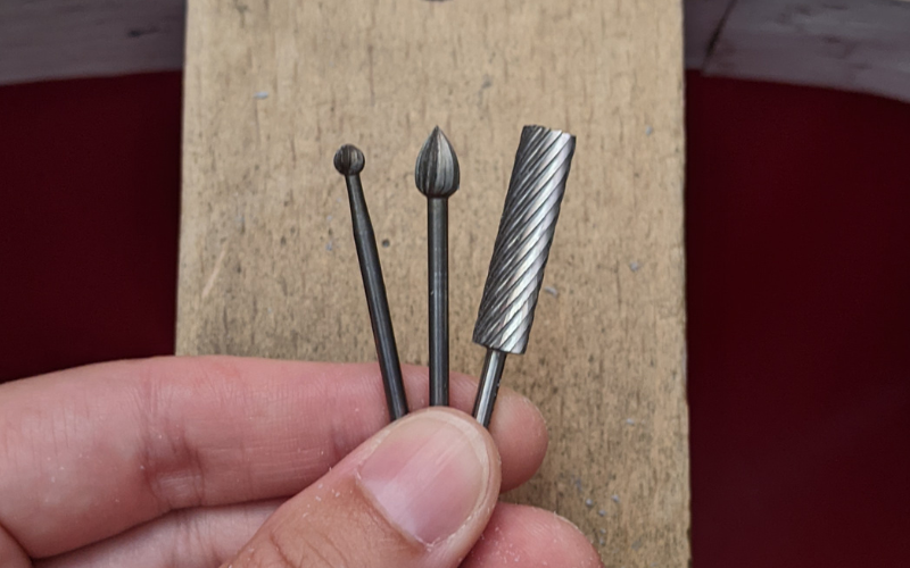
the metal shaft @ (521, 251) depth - 11.5 cm
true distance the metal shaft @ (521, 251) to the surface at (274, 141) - 4.4 cm
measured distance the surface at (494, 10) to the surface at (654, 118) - 2.7 cm
